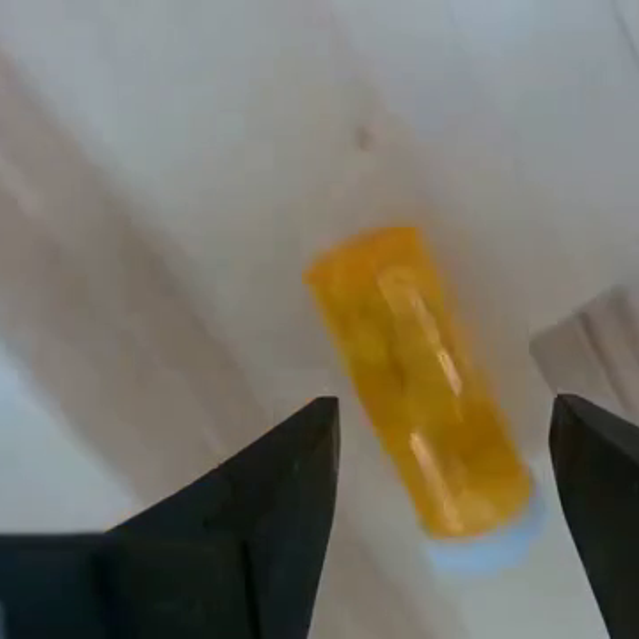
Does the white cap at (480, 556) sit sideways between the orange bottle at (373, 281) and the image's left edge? No.
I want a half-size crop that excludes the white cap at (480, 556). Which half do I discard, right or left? Right.
